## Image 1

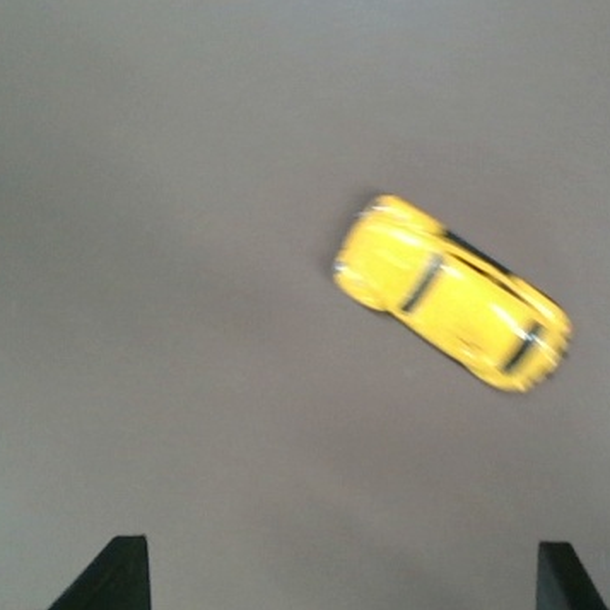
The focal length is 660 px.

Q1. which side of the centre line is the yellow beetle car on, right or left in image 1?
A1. right

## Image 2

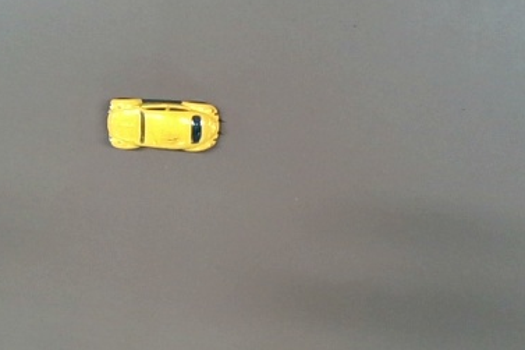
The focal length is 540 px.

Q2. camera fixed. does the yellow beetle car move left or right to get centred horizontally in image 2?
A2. right

